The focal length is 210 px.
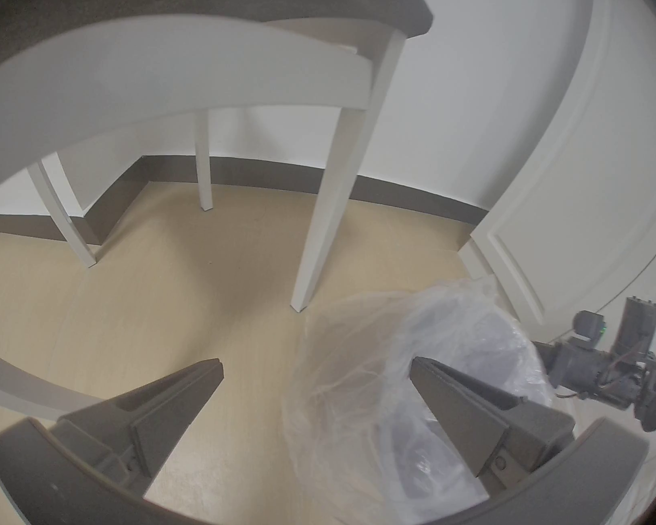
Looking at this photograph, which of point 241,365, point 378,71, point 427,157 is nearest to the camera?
point 378,71

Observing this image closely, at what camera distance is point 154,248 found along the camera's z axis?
1.258 feet

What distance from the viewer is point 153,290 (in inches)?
12.99

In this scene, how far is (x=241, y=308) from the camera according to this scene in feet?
1.202

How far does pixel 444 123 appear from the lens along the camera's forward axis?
0.516 metres

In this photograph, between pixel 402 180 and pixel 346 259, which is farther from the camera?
pixel 402 180

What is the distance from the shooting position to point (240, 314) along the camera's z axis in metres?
0.358

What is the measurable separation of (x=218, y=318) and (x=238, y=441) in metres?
0.208

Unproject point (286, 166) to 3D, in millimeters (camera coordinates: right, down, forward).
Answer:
(-120, -286, 576)

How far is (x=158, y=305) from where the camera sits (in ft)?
1.038

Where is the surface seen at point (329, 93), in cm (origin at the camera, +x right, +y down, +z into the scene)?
(0.2, -10.2, 10.5)

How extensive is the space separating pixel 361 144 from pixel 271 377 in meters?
0.345

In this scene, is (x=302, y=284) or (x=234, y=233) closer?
(x=302, y=284)

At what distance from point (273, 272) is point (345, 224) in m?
0.275

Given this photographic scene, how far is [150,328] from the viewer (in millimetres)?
288

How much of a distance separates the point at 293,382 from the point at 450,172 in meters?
0.798

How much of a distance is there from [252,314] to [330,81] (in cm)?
36.4

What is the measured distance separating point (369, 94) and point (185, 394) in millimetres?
207

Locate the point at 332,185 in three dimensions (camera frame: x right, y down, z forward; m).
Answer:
(0.005, -0.076, 0.200)

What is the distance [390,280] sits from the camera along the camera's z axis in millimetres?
515

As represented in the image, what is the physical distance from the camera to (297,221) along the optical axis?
0.560m

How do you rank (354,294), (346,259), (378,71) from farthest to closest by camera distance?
(346,259)
(354,294)
(378,71)

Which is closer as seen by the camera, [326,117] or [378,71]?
[378,71]
